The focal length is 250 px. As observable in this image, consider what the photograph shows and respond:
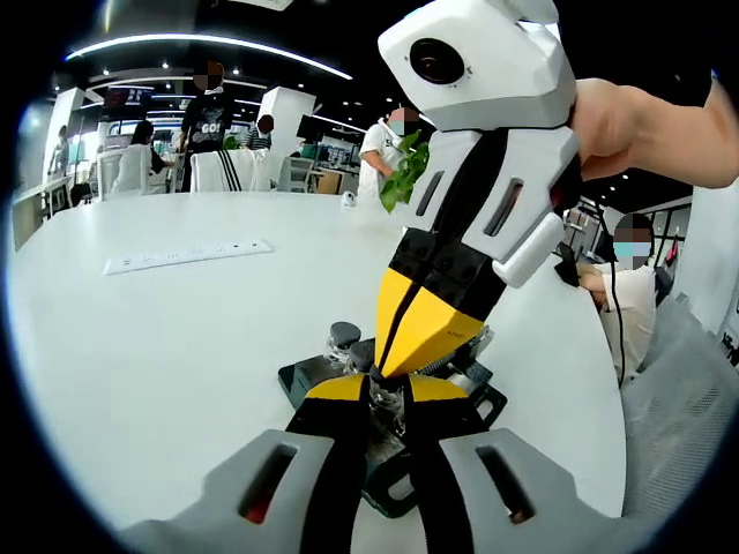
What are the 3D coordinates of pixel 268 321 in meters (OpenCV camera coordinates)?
(-0.109, 0.051, 0.218)

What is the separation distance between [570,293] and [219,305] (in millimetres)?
843

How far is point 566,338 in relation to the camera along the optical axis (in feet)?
1.015

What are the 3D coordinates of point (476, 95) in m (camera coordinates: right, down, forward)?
(0.038, -0.069, 0.071)

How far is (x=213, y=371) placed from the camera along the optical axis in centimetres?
14.2

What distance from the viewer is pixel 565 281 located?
0.692 metres

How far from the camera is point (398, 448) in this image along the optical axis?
9.4cm

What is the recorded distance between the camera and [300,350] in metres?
0.196

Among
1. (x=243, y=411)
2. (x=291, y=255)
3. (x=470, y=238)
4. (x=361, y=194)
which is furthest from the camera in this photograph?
(x=361, y=194)

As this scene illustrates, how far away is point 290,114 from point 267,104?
0.674 meters

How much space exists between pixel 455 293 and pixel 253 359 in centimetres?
16.6

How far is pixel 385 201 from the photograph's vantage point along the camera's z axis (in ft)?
1.969

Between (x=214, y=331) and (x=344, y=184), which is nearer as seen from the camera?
(x=214, y=331)

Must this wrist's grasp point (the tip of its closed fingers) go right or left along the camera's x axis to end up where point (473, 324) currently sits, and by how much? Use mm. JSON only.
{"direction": "right", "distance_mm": 36}

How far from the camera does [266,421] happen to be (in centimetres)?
12.3

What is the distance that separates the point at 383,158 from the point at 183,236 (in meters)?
1.297

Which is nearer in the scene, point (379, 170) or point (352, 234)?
point (352, 234)

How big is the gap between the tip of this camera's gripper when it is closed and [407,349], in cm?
3.2

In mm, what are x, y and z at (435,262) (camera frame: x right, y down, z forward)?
(24, -3, 100)

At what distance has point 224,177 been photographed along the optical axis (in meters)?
0.744

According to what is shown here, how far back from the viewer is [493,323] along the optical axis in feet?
1.033

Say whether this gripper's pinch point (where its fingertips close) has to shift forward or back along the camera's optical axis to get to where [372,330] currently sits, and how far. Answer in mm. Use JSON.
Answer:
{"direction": "forward", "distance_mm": 133}

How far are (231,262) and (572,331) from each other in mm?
589

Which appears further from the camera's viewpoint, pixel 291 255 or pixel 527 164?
pixel 291 255

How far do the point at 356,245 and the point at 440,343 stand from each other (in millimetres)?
419

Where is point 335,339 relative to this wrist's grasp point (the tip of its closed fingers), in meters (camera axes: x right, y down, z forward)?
(-0.029, -0.017, 0.021)

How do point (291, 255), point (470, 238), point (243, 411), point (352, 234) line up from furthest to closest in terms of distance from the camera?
point (352, 234) → point (291, 255) → point (243, 411) → point (470, 238)
